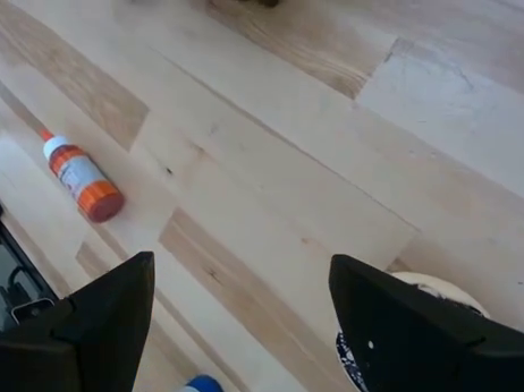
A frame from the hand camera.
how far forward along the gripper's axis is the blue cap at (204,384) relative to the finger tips 13.0 cm.
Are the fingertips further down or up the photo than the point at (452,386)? Up.
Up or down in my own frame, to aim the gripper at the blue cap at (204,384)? Down.
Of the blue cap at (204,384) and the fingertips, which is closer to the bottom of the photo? The blue cap at (204,384).
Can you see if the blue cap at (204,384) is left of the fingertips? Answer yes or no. Yes.
